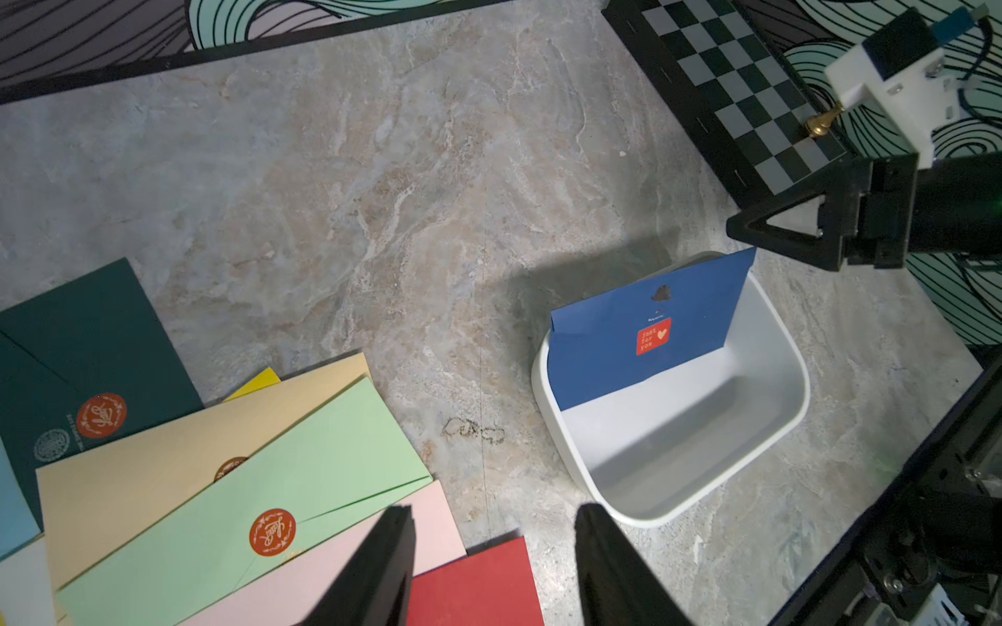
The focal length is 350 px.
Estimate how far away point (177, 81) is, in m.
0.34
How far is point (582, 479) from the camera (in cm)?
26.3
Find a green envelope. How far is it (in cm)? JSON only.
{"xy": [342, 464], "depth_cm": 28.1}
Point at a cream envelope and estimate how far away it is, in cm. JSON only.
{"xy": [109, 490], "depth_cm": 25.4}
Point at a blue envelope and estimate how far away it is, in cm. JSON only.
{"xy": [634, 331], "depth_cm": 30.6}
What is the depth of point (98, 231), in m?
0.29
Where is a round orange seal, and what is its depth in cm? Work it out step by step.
Location: (102, 411)
Edge pixels: (100, 394), (100, 437)
Size in the image = 437 - 394 = 43 px
Physical size ≈ 3.0 cm
Distance from the camera = focal length · physical size / size in the image = 350 · 3.0 / 43 = 24.4 cm
